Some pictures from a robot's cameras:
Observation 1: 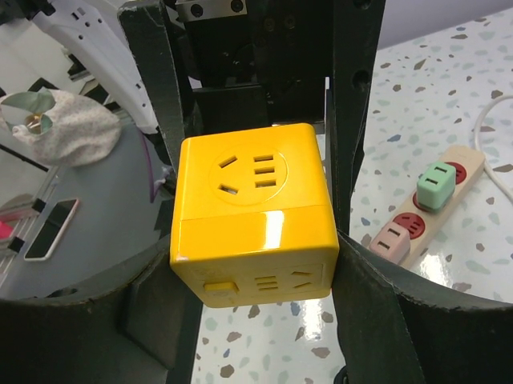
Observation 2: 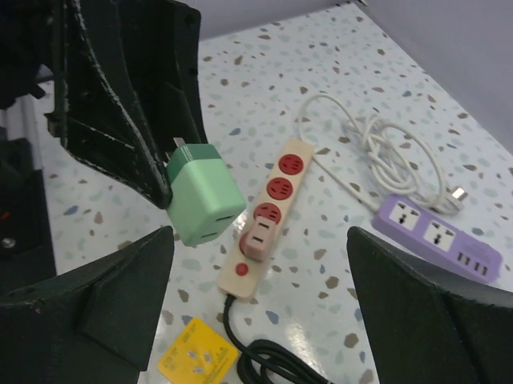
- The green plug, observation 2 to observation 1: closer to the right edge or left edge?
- right edge
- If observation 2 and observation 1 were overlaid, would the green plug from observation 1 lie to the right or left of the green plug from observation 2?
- right
